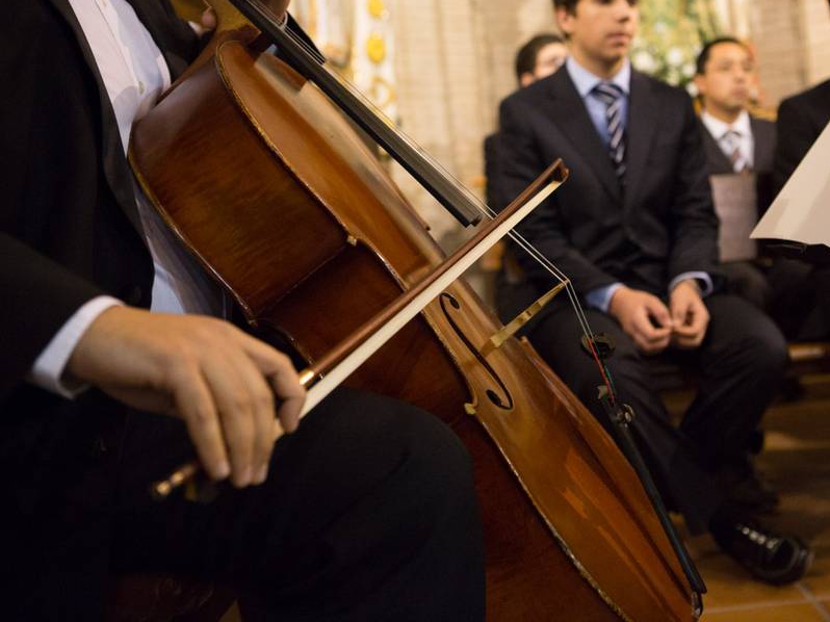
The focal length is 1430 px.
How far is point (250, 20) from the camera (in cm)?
202.6
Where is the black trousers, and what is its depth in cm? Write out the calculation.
Location: (712, 411)
Opposite edges: (529, 336), (758, 423)
Apparent size = sqrt((758 - 529)^2 + (423 - 336)^2) = 245 px
Real size ≈ 44.7 cm
Distance from the camera = focal length * real size / apparent size = 1430 * 44.7 / 245 = 260.9 cm
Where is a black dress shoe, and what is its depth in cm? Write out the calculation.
Location: (768, 552)
Opposite edges: (716, 535), (808, 568)
Apparent size = sqrt((808 - 716)^2 + (568 - 535)^2) = 98 px
Real size ≈ 17.1 cm
Distance from the camera = focal length * real size / apparent size = 1430 * 17.1 / 98 = 249.5 cm
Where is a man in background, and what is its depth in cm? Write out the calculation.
Location: (735, 144)
Opposite edges: (723, 37), (756, 306)
Apparent size = sqrt((756 - 723)^2 + (306 - 37)^2) = 271 px
Real size ≈ 78.3 cm
Distance from the camera = focal length * real size / apparent size = 1430 * 78.3 / 271 = 413.2 cm
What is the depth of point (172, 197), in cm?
184.5
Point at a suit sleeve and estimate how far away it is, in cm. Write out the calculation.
Location: (547, 212)
Opposite edges: (501, 104), (582, 293)
Apparent size = sqrt((582 - 501)^2 + (293 - 104)^2) = 206 px
Real size ≈ 41.5 cm
Distance from the camera = focal length * real size / apparent size = 1430 * 41.5 / 206 = 288.1 cm
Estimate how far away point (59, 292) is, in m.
1.531
